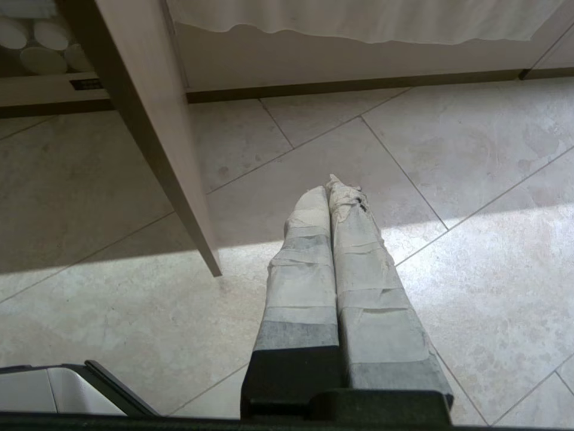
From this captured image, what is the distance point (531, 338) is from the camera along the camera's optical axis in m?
0.78

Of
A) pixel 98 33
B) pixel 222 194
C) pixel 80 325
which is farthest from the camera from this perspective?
pixel 222 194

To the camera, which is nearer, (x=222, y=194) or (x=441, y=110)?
(x=222, y=194)

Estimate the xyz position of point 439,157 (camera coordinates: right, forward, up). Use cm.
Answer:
(37.1, 92.2, 14.1)

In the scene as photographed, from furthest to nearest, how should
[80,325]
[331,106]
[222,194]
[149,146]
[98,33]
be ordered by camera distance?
[331,106]
[222,194]
[80,325]
[149,146]
[98,33]

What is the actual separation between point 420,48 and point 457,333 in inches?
24.32

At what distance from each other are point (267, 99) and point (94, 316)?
0.61m

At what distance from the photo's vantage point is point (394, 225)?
85.0 centimetres

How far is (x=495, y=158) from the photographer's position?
3.070 ft

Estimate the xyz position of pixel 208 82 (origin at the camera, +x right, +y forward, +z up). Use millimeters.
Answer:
(-171, 851, 292)

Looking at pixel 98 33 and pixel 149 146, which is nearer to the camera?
pixel 98 33

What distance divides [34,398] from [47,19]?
63.6 cm

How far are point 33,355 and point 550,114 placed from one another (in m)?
1.31

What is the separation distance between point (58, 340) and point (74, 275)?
124mm

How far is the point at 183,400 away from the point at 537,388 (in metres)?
0.69

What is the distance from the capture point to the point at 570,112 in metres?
1.01

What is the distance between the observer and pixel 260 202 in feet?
2.77

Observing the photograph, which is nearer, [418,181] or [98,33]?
[98,33]

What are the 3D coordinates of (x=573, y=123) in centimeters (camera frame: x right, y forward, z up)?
(76.6, 99.9, 24.6)

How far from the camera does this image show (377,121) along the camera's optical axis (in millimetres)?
944

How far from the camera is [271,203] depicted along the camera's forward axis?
846mm

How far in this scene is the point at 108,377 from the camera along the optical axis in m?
0.50

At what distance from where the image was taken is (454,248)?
84.2 centimetres
